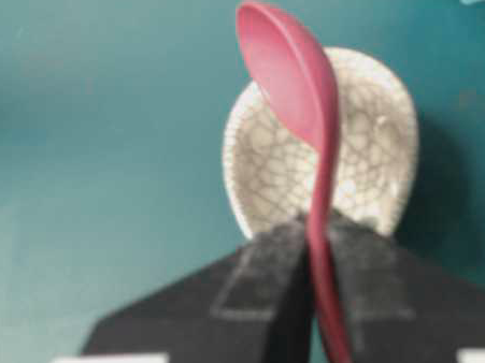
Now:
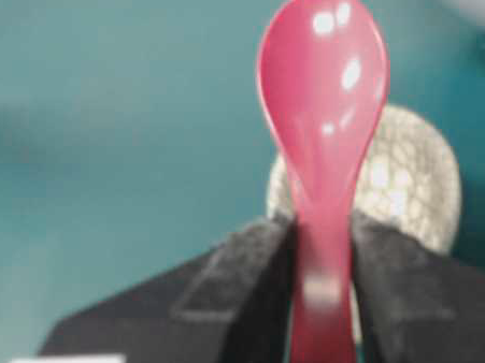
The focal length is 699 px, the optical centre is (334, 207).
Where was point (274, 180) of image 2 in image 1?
[230, 136]
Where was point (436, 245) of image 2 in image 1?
[395, 193]
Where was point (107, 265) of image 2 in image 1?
[75, 224]
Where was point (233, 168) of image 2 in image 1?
[194, 114]
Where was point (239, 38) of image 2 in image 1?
out of view
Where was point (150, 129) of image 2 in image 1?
[107, 76]
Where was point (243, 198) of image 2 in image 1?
[205, 146]
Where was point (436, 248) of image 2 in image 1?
[395, 197]
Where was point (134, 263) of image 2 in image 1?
[102, 221]
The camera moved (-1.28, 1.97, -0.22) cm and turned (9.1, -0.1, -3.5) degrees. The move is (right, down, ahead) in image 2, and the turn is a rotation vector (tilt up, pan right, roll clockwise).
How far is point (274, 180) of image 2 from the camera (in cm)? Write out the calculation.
In image 1: (230, 136)
Lens distortion: small
With the camera's turn undone = (230, 136) rotated by (-9.1, 0.1, 3.5) degrees = (233, 241)
Parallax in y = 241 - 180 = 61 px
Pixels from centre = 241 - 207 = 34 px
Depth = (focal length * move down - pixels from centre * move ahead) / parallax = (699 * 1.97 - 34 * (-0.22)) / 61 = (1377.03 - (-7.48)) / 61 = 1384.51 / 61 = 22.7 cm
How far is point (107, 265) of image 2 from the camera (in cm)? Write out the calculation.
In image 1: (75, 224)
Lens distortion: small
With the camera's turn undone = (75, 224) rotated by (-9.1, 0.1, 3.5) degrees = (69, 320)
Parallax in y = 320 - 265 = 55 px
Pixels from centre = 320 - 207 = 113 px
Depth = (focal length * move down - pixels from centre * move ahead) / parallax = (699 * 1.97 - 113 * (-0.22)) / 55 = (1377.03 - (-24.86)) / 55 = 1401.89 / 55 = 25.5 cm
